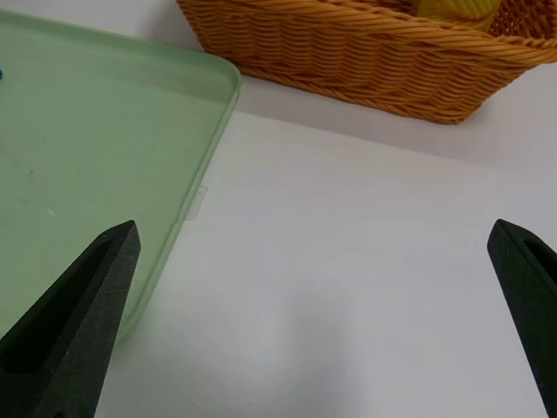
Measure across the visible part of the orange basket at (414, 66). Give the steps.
Physical size ≈ 23.0 cm
Edge pixels: (231, 61), (555, 61)
Size in pixels = 555 - 231 = 324 px
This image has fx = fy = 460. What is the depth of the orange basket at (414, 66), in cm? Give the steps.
Distance from the camera = focal length · physical size / size in pixels = 460 · 23.0 / 324 = 32.7 cm
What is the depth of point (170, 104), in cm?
34.6
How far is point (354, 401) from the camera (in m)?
0.231
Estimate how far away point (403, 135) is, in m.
0.356
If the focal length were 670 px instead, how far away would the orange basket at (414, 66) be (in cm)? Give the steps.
Distance from the camera = focal length · physical size / size in pixels = 670 · 23.0 / 324 = 47.6 cm
